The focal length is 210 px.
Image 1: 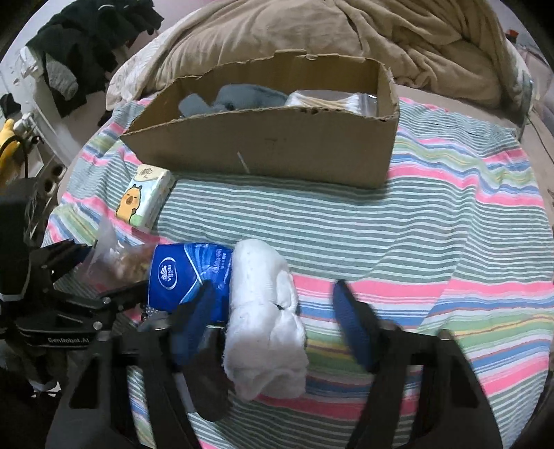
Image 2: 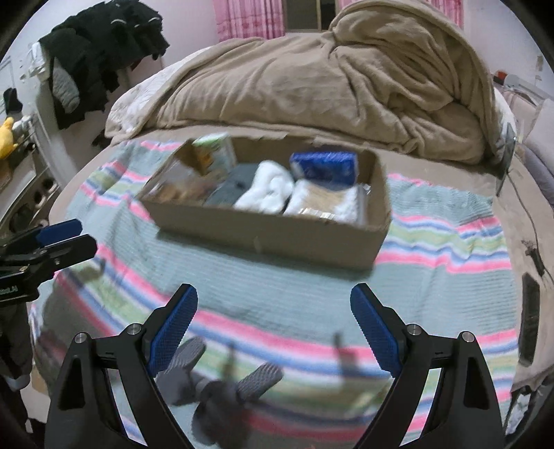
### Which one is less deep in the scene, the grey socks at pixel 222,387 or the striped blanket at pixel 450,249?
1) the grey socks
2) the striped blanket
1)

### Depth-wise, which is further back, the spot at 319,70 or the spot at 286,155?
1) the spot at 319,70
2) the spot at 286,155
1)

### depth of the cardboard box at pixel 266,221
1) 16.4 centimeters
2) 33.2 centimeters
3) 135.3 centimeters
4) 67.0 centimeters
1)

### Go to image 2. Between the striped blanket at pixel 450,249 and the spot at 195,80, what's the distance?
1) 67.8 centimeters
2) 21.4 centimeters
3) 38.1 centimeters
1)

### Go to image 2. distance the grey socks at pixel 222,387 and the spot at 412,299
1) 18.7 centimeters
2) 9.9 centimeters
1)

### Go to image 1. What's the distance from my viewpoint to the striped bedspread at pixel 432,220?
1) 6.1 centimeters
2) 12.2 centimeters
2)

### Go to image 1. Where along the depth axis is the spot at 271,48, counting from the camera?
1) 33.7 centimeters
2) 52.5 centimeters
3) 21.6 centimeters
1)

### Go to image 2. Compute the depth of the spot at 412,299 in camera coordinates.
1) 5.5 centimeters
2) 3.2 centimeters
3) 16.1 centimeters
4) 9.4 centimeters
3)

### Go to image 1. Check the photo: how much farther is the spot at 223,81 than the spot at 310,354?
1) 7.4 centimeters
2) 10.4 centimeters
2)

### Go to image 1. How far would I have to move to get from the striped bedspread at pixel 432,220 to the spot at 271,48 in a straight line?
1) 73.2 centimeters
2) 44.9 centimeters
2)

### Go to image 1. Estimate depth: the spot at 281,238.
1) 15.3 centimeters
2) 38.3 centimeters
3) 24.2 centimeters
1)

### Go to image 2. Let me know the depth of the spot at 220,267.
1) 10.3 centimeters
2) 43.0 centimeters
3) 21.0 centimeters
3)

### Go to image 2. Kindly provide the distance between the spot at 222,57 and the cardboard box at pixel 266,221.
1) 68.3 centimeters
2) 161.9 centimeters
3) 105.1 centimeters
1)

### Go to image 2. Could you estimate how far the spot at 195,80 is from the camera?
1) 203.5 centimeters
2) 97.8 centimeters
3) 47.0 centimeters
3)

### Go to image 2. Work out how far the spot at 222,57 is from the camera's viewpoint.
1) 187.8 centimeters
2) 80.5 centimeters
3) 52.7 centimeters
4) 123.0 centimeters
3)

